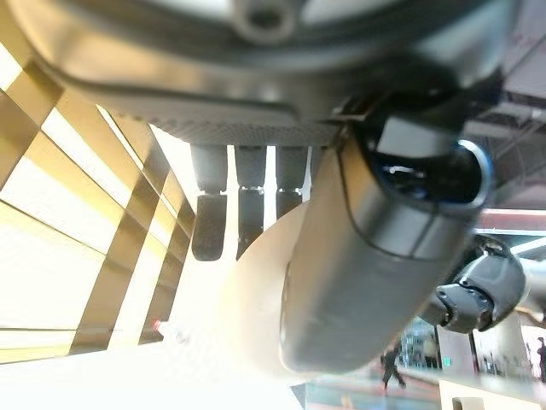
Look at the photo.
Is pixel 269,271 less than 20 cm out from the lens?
Yes.
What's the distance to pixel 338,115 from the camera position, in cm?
It's about 5.5 cm away.
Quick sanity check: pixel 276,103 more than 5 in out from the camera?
No.
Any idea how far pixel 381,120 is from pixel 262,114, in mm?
Estimated: 27 mm.
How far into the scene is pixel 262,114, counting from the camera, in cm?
The depth is 6.1 cm.
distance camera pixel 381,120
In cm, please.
It's 5.1 cm away.
